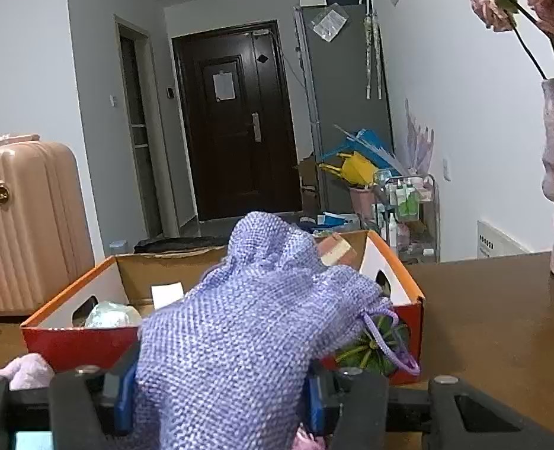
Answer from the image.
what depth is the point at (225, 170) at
Approximately 4851 mm.
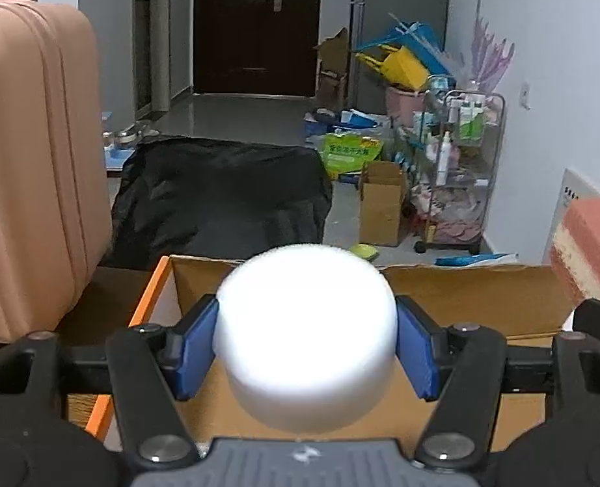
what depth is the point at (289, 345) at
Approximately 132 mm.
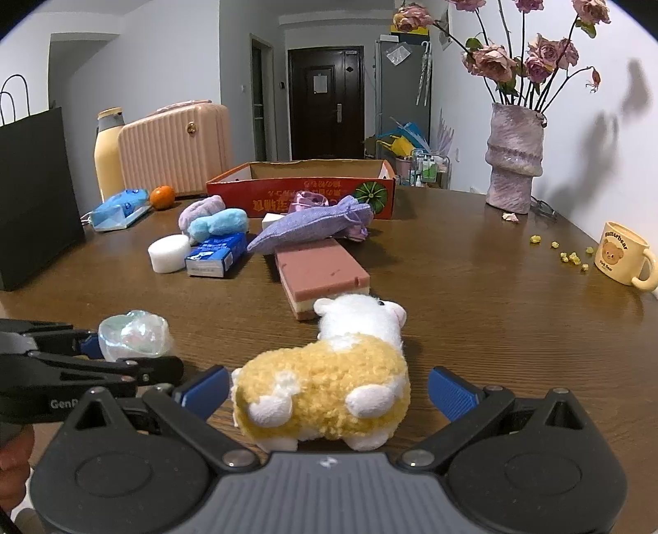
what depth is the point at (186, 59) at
Approximately 2063 mm.
